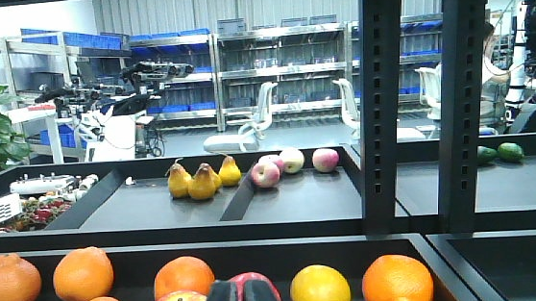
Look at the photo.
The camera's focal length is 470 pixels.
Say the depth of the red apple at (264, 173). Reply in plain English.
1.35 m.

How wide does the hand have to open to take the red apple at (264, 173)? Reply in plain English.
0.09 m wide.

